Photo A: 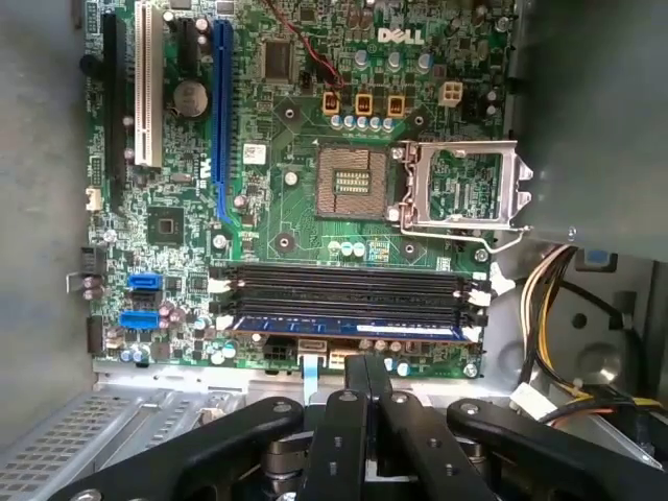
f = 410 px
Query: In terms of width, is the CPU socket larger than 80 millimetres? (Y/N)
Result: N
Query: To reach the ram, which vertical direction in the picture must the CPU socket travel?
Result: Down
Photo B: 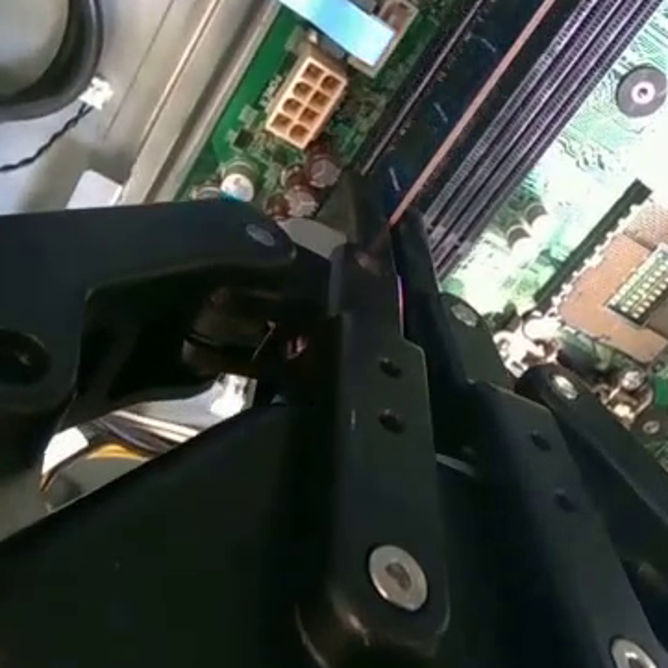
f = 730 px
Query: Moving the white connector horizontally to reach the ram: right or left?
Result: Right
